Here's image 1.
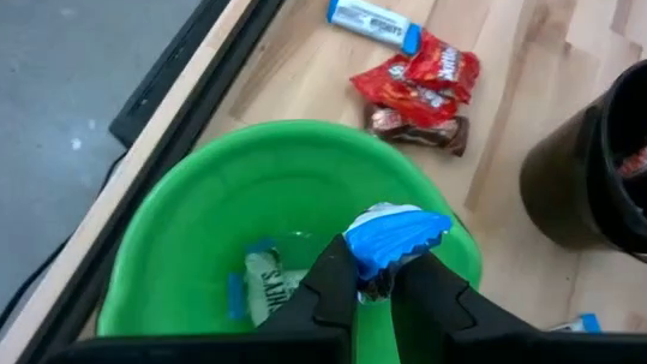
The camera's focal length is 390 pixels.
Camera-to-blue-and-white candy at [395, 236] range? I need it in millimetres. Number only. 90
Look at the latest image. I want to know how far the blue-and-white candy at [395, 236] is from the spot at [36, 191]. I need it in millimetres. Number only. 1291
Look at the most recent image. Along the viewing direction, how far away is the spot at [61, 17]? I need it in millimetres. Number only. 1228
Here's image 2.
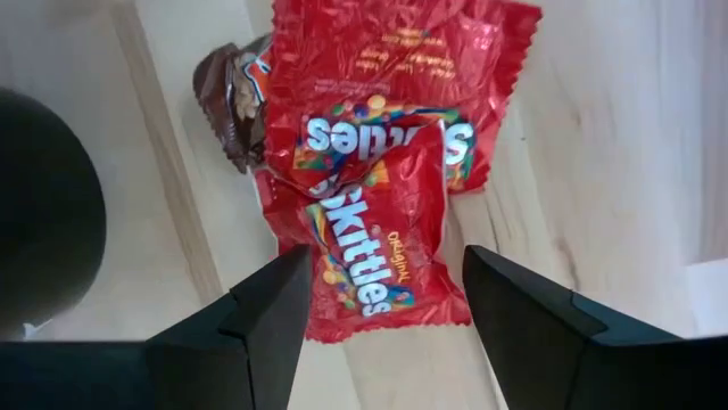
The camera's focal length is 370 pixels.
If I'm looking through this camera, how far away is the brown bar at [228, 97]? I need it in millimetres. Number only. 128
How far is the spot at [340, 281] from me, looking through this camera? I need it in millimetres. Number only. 129
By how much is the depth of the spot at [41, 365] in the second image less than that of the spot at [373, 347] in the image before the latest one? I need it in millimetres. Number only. 199
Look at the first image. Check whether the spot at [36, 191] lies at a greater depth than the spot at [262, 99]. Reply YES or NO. YES.
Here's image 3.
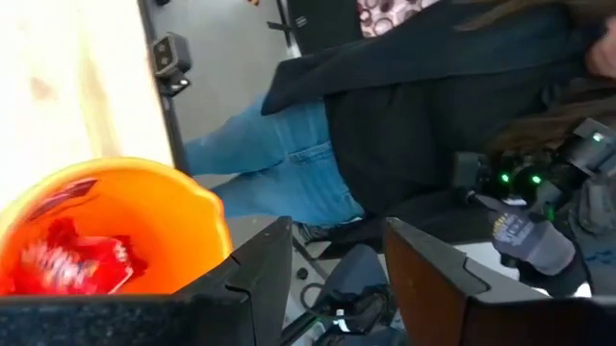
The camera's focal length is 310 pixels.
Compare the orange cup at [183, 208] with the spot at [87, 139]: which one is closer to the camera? orange cup at [183, 208]
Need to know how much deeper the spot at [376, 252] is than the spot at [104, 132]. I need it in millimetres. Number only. 1164
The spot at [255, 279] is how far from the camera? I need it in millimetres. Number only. 63
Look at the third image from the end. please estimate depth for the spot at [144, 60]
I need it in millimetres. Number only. 1225
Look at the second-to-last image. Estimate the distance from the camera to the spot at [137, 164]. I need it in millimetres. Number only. 154
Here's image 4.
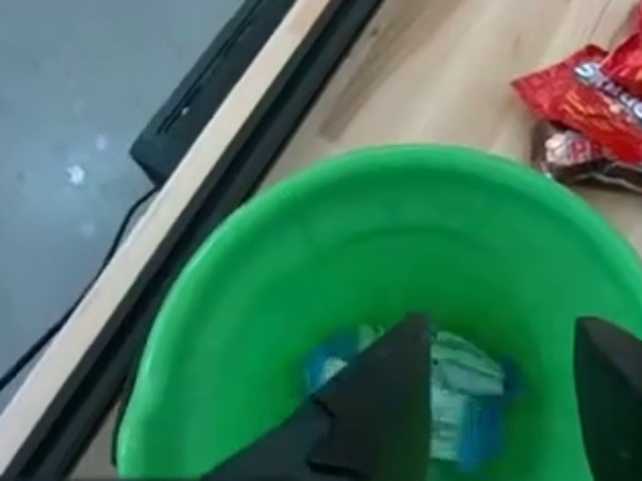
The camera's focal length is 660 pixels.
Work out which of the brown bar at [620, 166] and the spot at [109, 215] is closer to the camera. brown bar at [620, 166]
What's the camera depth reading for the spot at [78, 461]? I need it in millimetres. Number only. 329
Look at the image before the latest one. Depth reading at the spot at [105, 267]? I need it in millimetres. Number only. 291
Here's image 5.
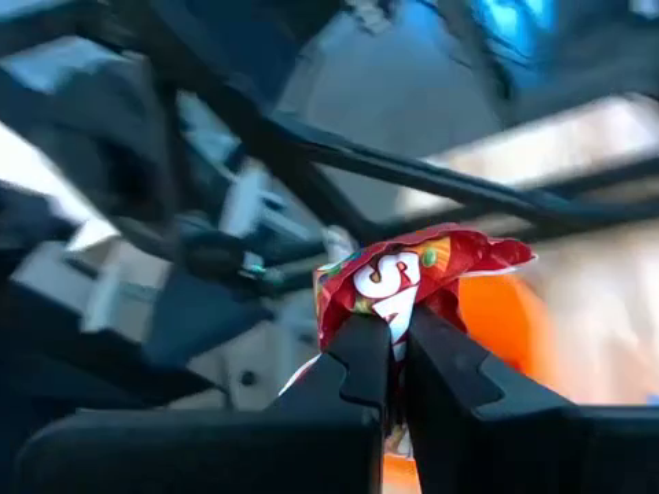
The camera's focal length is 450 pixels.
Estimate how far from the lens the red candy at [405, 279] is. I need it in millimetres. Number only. 96
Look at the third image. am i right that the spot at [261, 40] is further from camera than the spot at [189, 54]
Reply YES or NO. YES.
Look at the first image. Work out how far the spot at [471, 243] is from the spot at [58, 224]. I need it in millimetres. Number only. 1202
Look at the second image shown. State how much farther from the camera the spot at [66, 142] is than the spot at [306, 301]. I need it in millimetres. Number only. 53
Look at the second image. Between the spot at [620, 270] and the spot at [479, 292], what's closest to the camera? spot at [479, 292]
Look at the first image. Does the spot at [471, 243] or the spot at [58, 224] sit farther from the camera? spot at [58, 224]
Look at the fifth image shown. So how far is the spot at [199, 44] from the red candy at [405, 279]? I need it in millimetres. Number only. 333
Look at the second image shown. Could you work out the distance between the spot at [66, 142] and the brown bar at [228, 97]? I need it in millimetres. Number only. 79
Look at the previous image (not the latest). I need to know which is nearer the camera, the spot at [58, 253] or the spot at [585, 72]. spot at [585, 72]
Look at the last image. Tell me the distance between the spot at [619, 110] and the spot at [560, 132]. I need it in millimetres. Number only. 65
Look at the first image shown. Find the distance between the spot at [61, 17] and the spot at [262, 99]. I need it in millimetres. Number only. 1246
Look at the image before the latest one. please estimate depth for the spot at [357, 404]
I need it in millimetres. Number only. 73
